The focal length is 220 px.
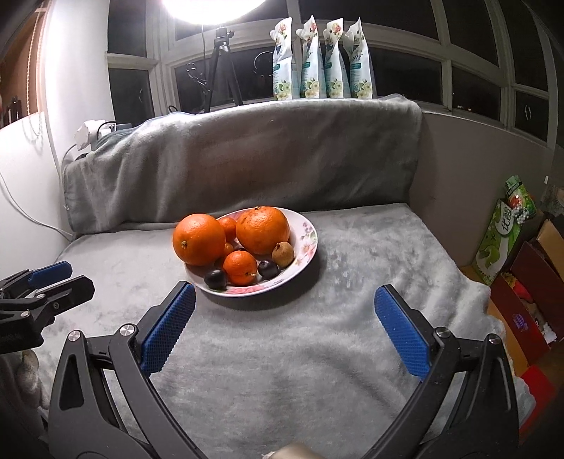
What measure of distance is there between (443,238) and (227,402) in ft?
1.86

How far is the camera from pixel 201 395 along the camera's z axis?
13.6 cm

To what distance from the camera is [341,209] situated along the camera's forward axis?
14.98 inches

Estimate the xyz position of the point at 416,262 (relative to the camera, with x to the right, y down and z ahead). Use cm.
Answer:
(17.6, 5.2, 24.7)

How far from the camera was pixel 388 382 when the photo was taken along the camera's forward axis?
0.410ft

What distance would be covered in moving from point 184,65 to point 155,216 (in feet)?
3.16

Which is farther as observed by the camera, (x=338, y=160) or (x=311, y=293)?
(x=338, y=160)

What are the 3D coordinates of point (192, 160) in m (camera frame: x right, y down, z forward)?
(-0.151, -0.103, 0.331)

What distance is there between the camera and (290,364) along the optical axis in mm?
162

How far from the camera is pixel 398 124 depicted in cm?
30.2

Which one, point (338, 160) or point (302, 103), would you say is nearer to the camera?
point (302, 103)

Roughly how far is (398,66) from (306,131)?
1.05 m

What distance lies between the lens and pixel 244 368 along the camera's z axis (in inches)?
6.39

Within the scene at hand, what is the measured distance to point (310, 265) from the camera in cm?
27.4

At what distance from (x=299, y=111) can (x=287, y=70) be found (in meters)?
0.19

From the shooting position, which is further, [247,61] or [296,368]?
[247,61]

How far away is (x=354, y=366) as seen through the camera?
0.15m

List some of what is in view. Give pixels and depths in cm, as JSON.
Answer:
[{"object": "small mandarin", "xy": [240, 267], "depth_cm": 23.8}, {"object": "brown kiwi", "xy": [283, 254], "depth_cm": 25.7}, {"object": "tripod", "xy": [231, 73], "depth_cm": 34.7}, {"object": "floral plate", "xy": [307, 230], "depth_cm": 29.7}]
